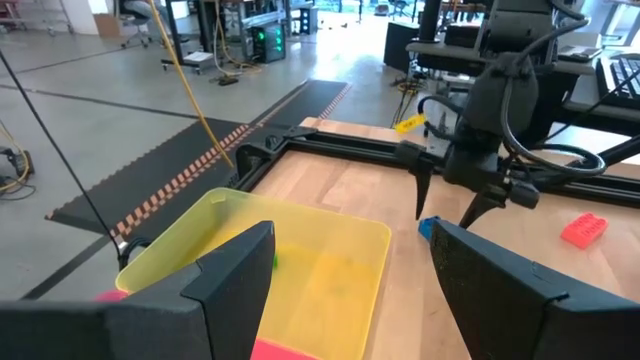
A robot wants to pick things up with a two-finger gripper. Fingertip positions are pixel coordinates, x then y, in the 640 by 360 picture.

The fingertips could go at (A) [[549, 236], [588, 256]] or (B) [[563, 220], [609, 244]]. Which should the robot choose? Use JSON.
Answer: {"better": "B", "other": "misses"}

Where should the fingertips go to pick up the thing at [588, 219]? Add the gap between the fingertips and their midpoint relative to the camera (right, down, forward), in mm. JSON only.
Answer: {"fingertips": [[564, 222], [604, 244]], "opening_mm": 54, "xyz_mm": [389, 74, 476]}

